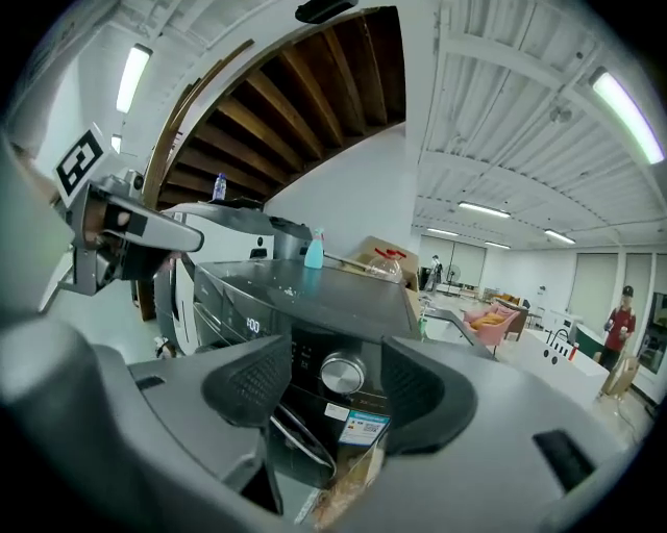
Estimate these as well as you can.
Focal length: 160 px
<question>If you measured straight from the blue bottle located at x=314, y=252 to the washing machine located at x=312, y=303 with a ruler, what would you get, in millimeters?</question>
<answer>421 millimeters</answer>
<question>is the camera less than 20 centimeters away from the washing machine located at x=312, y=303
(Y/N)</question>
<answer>N</answer>
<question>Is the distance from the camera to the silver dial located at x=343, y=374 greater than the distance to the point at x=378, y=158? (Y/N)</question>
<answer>N</answer>
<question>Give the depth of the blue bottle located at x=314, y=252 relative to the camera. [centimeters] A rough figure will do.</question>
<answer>69 centimeters</answer>
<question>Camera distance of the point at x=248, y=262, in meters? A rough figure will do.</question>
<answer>0.54 meters</answer>
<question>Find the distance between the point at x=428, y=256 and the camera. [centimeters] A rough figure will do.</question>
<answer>614 centimeters</answer>
